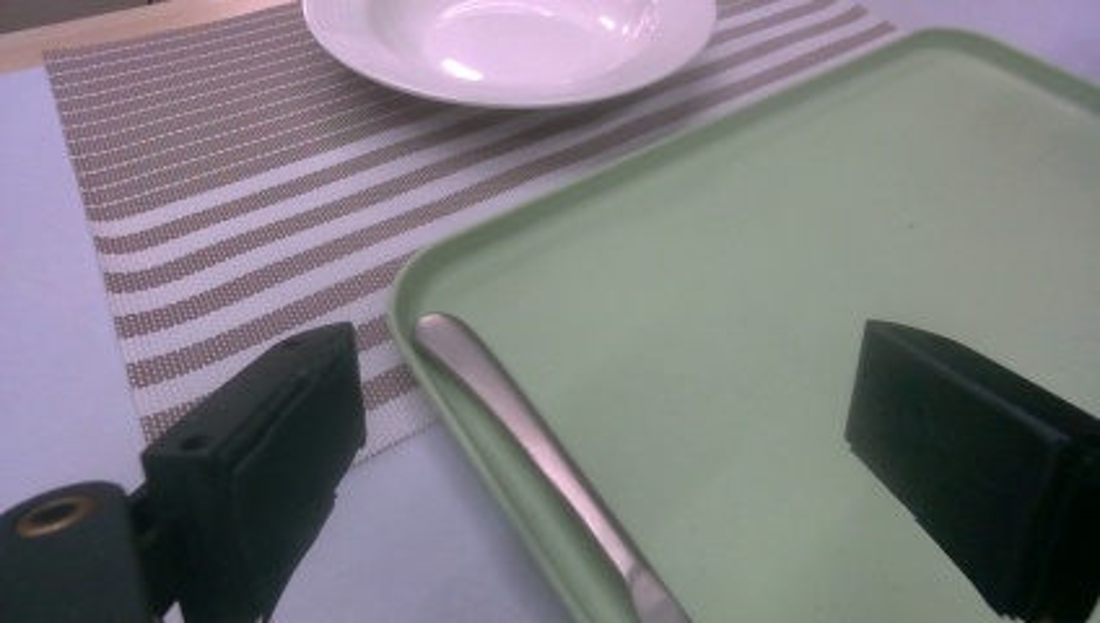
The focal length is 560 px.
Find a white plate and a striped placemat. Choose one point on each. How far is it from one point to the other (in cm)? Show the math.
White plate: at (483, 53), depth ≈ 30.4 cm
Striped placemat: at (273, 175), depth ≈ 24.5 cm
Offset in the image plane ≈ 11.7 cm
Depth offset = 30.4 - 24.5 = 5.9 cm
Distance = √(offset in the image plane² + depth offset²) = √(11.7² + 5.9²) = 13.1 cm
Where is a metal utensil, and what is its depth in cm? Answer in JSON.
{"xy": [444, 338], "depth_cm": 19.0}
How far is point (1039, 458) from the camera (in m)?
0.062
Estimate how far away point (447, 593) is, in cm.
14.9
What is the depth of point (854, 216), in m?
0.243
